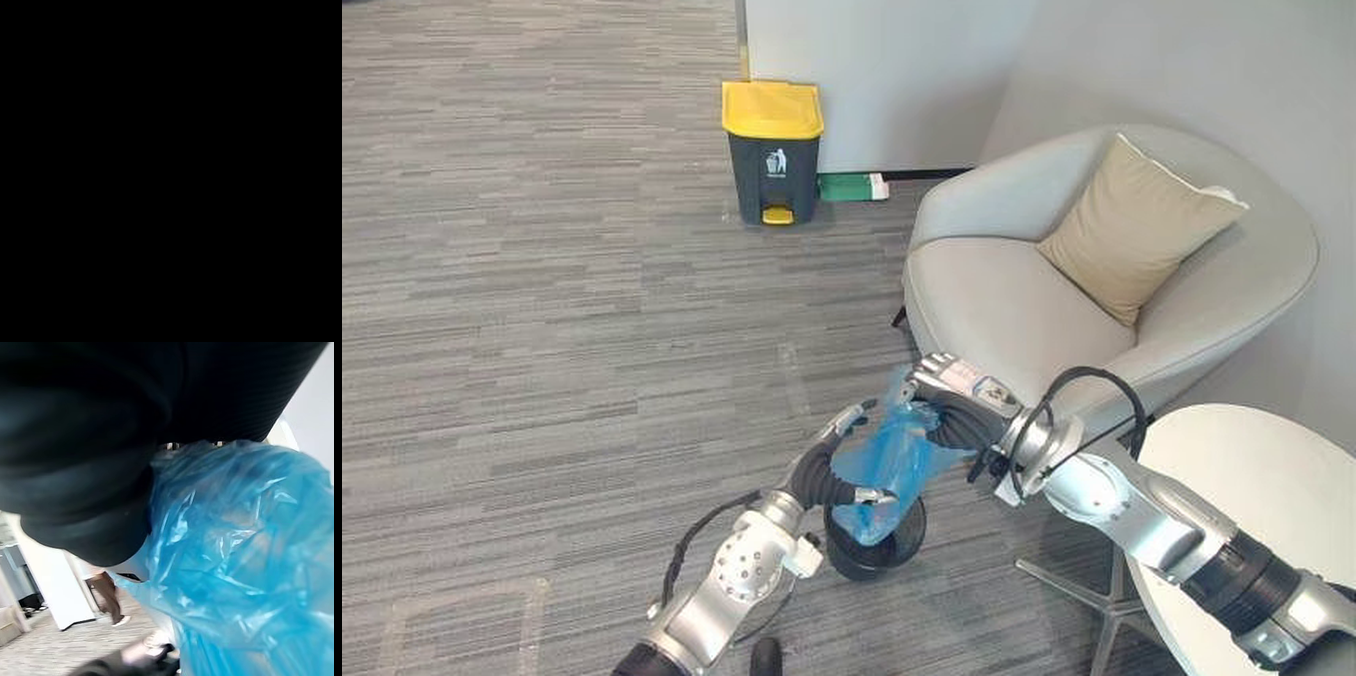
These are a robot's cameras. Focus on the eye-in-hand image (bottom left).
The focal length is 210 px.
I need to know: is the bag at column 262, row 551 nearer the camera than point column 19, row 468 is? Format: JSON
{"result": false}
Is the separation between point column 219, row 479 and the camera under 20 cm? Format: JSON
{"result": true}
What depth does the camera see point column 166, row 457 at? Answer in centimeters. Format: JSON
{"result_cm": 9.3}
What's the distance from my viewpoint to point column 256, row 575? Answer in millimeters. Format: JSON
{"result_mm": 78}
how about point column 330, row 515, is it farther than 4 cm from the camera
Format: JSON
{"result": true}
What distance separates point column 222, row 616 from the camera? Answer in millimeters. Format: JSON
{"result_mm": 79}
